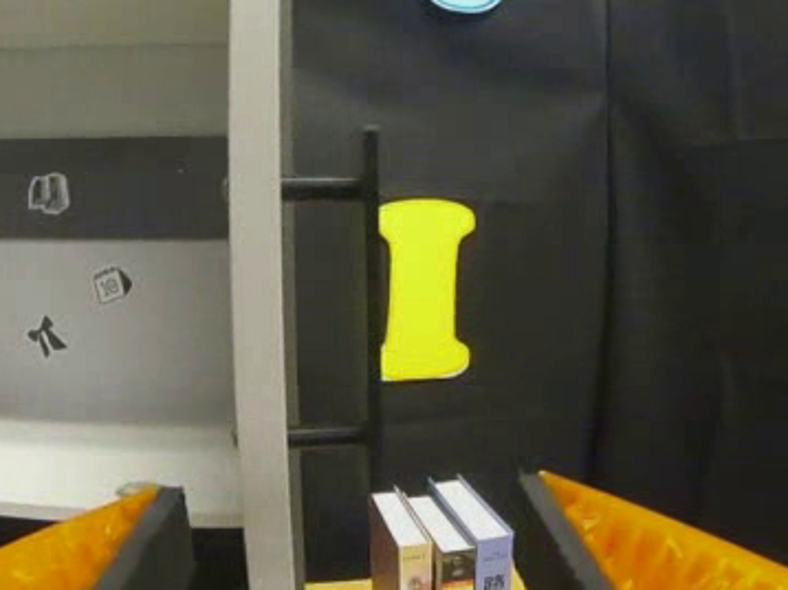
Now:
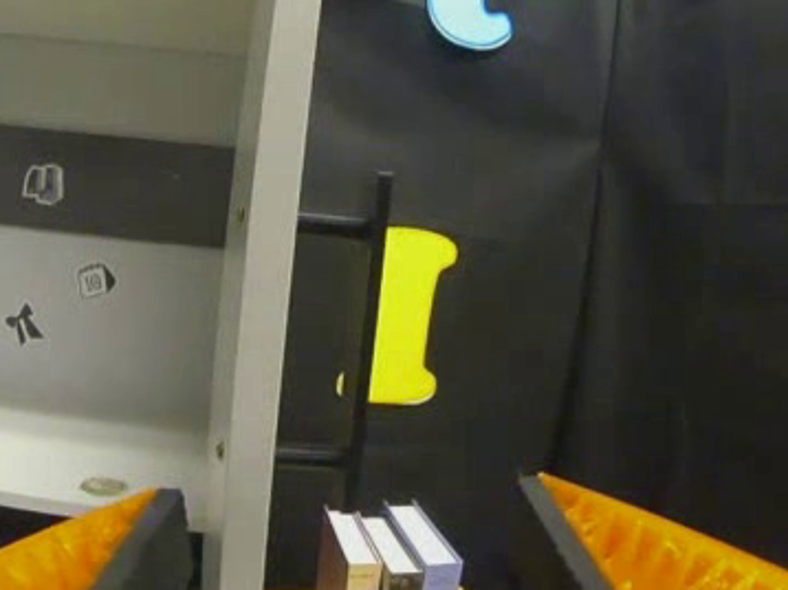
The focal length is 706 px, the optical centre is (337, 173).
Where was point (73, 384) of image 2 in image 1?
[102, 392]
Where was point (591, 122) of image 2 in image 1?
[594, 74]
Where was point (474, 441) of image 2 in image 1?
[513, 409]
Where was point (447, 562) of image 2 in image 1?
[499, 535]
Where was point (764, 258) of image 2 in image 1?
[786, 196]
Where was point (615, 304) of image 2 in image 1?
[642, 258]
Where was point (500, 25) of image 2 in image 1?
out of view
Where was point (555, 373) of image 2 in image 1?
[591, 332]
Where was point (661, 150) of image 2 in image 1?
[668, 98]
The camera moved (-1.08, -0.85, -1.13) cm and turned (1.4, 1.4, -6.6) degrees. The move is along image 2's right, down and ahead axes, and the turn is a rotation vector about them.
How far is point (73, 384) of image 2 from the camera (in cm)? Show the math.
Same point in image 1: (102, 392)
Lens distortion: too large to triangulate
Depth by eye ≈ 72.9 cm
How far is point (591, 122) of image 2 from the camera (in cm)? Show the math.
Same point in image 1: (594, 74)
Lens distortion: too large to triangulate
Depth by eye ≈ 121.5 cm
